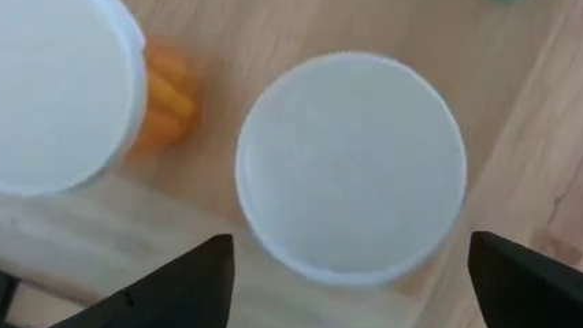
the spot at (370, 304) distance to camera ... 156mm
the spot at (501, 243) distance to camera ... 94mm
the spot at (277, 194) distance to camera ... 84mm
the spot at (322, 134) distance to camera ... 83mm
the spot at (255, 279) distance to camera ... 156mm
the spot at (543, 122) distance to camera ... 292mm
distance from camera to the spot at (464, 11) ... 145mm
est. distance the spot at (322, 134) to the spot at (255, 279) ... 88mm
